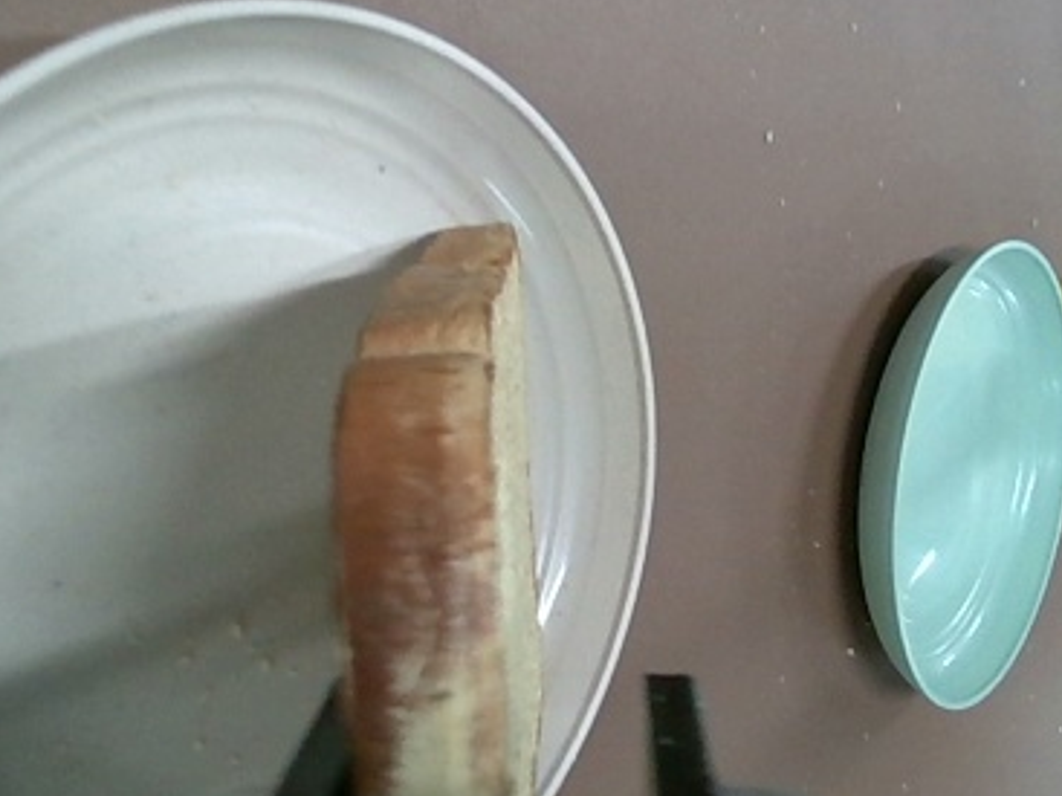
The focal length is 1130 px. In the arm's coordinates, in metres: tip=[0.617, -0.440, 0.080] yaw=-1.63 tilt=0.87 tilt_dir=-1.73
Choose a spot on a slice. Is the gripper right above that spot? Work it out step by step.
Slice: pixel (432, 461)
Where the gripper would land: (224, 602)
Offset right in the image ~ -0.038 m (as if seen from straight overhead; perspective puts the point's pixel right of the landing spot)
Offset up in the image ~ 0.056 m
Image right, in the arm's axes = (cos(yaw), sin(yaw)) = (cos(-1.63), sin(-1.63)) = (-0.059, -0.998)
Image up, in the arm's axes = (-sin(yaw), cos(yaw)) = (0.998, -0.059)
Move = offset right * image right + offset up * image up = -0.038 * (-0.059, -0.998) + 0.056 * (0.998, -0.059) = (0.058, 0.035) m
Target = tip + move = (0.617, -0.440) + (0.058, 0.035) = (0.675, -0.405) m
Length of the move = sqrt(0.058**2 + 0.035**2) = 0.068 m
Lined up (within 0.02 m)? 0.068 >= 0.02, so no
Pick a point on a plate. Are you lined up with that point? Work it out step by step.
Plate: pixel (965, 473)
Where the gripper would land: (224, 602)
Offset right in the image ~ 0.376 m
Offset up in the image ~ -0.071 m (as if seen from straight overhead; perspective puts the point's pixel above the landing spot)
Image right, in the arm's axes = (cos(yaw), sin(yaw)) = (cos(-1.63), sin(-1.63)) = (-0.059, -0.998)
Image up, in the arm's axes = (-sin(yaw), cos(yaw)) = (0.998, -0.059)
Move = offset right * image right + offset up * image up = 0.376 * (-0.059, -0.998) + (-0.071) * (0.998, -0.059) = (-0.093, -0.371) m
Target = tip + move = (0.617, -0.440) + (-0.093, -0.371) = (0.524, -0.811) m
Length of the move = sqrt((-0.093)**2 + (-0.371)**2) = 0.382 m
Lined up (within 0.02 m)? 0.382 >= 0.02, so no
